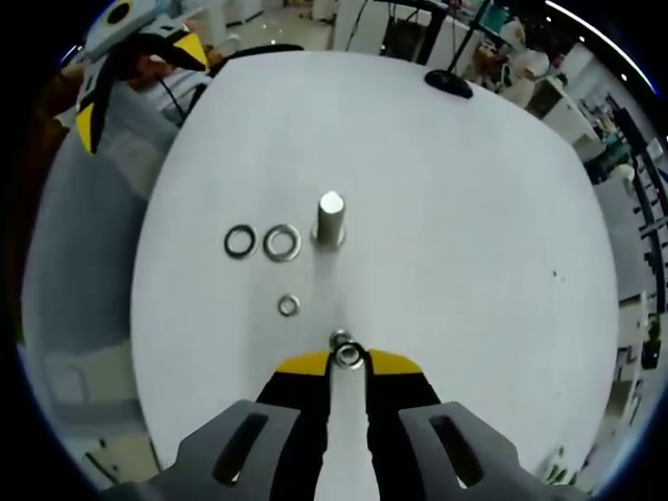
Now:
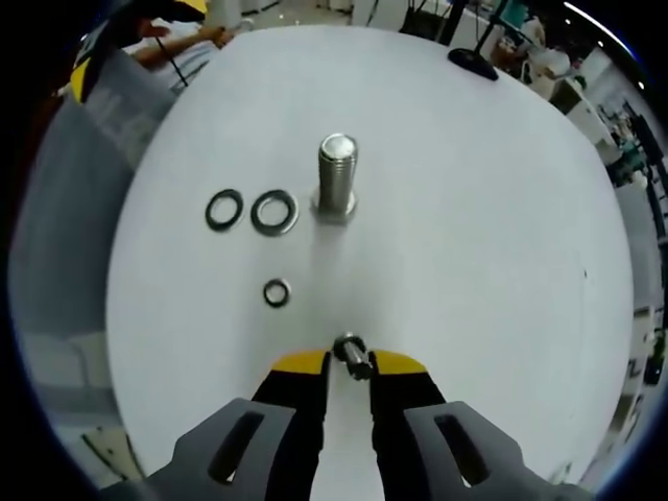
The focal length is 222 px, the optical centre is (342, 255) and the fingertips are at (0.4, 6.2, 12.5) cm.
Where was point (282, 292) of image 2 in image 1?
[292, 305]
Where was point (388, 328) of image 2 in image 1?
[378, 330]
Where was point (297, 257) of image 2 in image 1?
[302, 278]
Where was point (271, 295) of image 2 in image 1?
[285, 308]
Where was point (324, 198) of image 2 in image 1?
[321, 234]
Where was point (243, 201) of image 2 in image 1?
[255, 235]
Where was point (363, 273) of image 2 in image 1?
[354, 288]
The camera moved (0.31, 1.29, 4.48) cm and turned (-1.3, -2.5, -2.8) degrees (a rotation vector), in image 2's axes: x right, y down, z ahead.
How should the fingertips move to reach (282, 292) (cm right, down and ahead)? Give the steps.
Same point in image 1: (292, 305)
Lens distortion: small
Corrected for the turn = (292, 305) rotated by (1.3, 2.5, 2.8) degrees = (300, 297)
Disparity in x = 300 - 282 = 18 px
Pixels from centre = 300 - 342 = -42 px
Depth = (focal length * move right - pixels from centre * move ahead) / disparity = (222 * 0.31 - (-42) * 4.48) / 18 = (68.82 - (-188.16)) / 18 = 256.98 / 18 = 14.3 cm
Right of the camera ~ -4.0 cm
Down from the camera ~ 2.5 cm
From the fingertips = (right, down, depth) - fingertips = (-4.0, 2.5, 14.3) - (0.4, 6.2, 12.5) = (-4.4, -3.7, 1.8) cm
Would the fingertips close on that exact spot? no
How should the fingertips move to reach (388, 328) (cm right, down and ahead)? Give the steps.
Same point in image 1: (378, 330)
Lens distortion: small
Corrected for the turn = (378, 330) rotated by (1.3, 2.5, 2.8) degrees = (384, 327)
Disparity in x = 384 - 388 = -4 px, too small to triangulate
Estimated depth ~ 14.0 cm
Right of the camera ~ 3.1 cm
Down from the camera ~ 4.9 cm
From the fingertips = (right, down, depth) - fingertips = (3.1, 4.9, 14.0) - (0.4, 6.2, 12.5) = (2.7, -1.3, 1.5) cm
Would the fingertips close on that exact spot? maybe
